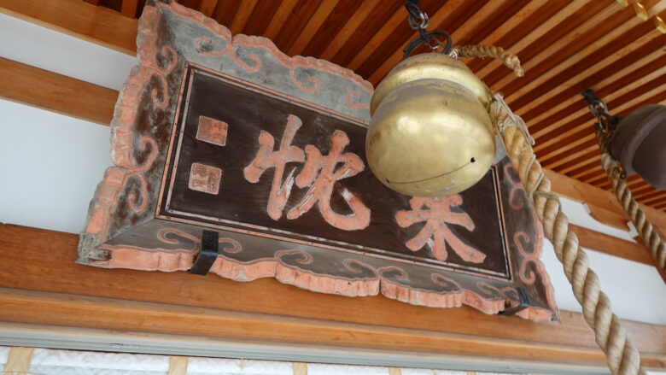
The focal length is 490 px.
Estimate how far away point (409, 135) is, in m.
0.90
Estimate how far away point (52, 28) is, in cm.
131.4
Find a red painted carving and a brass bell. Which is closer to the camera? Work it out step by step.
Red painted carving: at (309, 177), depth ≈ 138.0 cm
Brass bell: at (430, 126), depth ≈ 89.3 cm
Depths: 89.3 < 138.0
Answer: brass bell
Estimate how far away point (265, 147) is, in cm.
135.1
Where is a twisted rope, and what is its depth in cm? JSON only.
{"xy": [493, 54], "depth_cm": 115.0}
